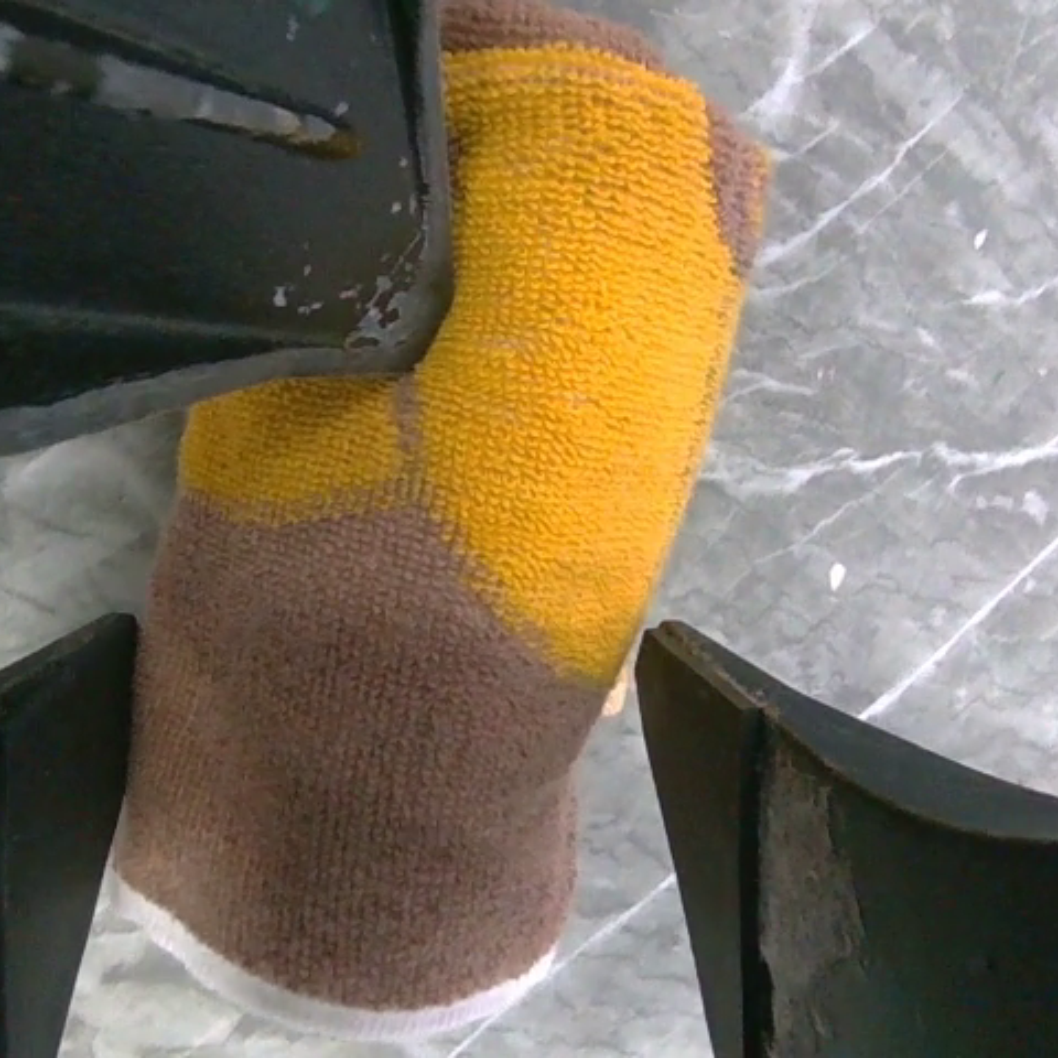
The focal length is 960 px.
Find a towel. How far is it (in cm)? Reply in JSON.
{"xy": [419, 534], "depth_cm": 11.3}
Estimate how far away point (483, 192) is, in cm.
10.7
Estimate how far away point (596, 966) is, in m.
0.202
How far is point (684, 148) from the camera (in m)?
0.108
